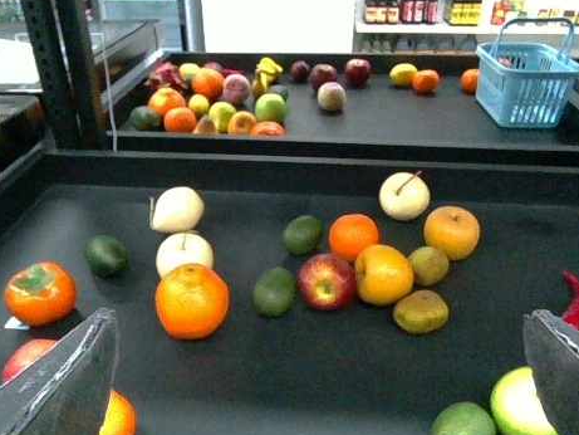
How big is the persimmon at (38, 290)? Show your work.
Real span ≈ 8.1 cm
Endpoints: (27, 268), (54, 321)
Span in pixels = √((54 − 27)² + (321 − 268)²) = 59 px
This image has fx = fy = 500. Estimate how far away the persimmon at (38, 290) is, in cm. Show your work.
Depth = focal length × real span ÷ span in pixels = 500 × 8.1 ÷ 59 = 68.6 cm
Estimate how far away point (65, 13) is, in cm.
92.0
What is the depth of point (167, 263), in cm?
72.5
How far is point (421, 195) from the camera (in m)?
0.881
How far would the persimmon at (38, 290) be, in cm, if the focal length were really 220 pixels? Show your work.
Depth = focal length × real span ÷ span in pixels = 220 × 8.1 ÷ 59 = 30.2 cm
